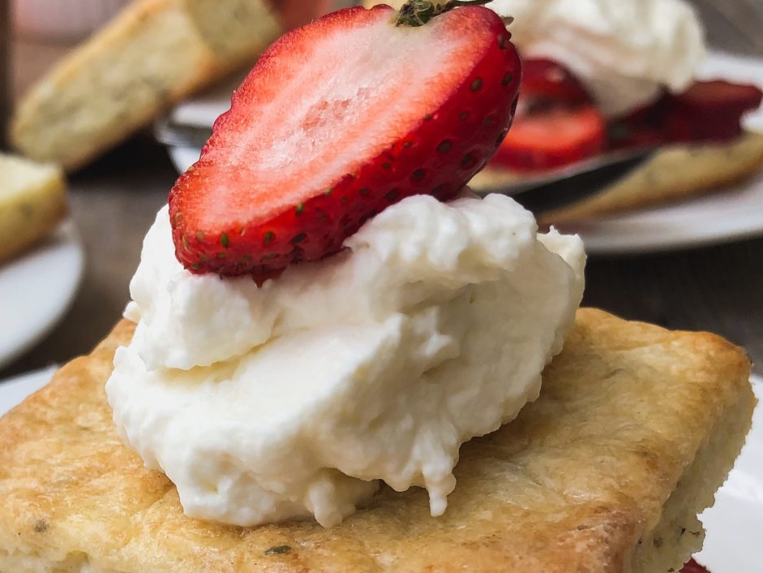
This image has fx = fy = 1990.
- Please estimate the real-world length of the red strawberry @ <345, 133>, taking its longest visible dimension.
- ~1.7 inches
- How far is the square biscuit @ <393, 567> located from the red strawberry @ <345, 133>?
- ~1.9 inches
